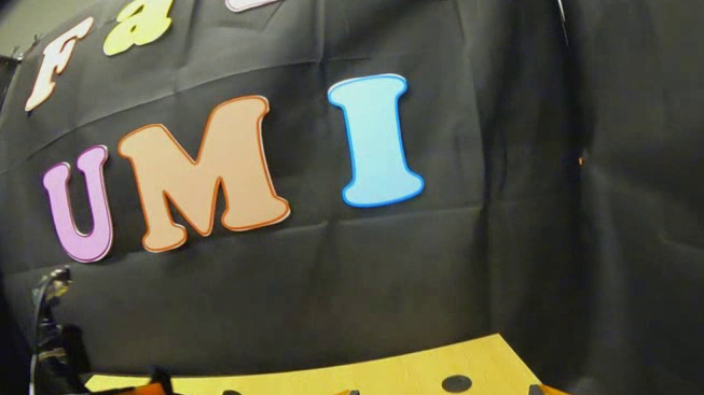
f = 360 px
the spot at (493, 52) depth from viewpoint ... 68.2 cm
the spot at (616, 216) vs the spot at (671, 290) farther ... the spot at (616, 216)
depth of the spot at (216, 51) ... 69.2 cm
